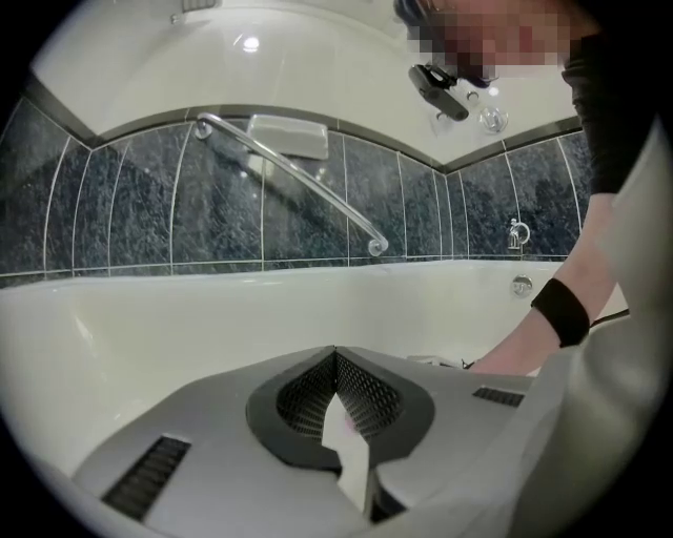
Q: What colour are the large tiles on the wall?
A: Dark blue-grey
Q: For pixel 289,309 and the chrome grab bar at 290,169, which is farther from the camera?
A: pixel 289,309
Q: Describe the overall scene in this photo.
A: The view looks into a bathtub with a tiled wall behind it and a slanting metal grab bar fixed to the wall. A person with a blurred face leans in from the right, reaching an arm down into the tub. A grey gripper with dark mesh-lined jaws fills the lower part of the view.
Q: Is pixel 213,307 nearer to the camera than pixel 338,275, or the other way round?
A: pixel 213,307
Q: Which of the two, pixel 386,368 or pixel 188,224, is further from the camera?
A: pixel 188,224
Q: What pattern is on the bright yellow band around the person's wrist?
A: The band is plain black, not yellow.
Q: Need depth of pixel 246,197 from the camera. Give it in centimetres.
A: about 34.2 centimeters
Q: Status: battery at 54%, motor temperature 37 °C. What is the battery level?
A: The battery is at 54%.
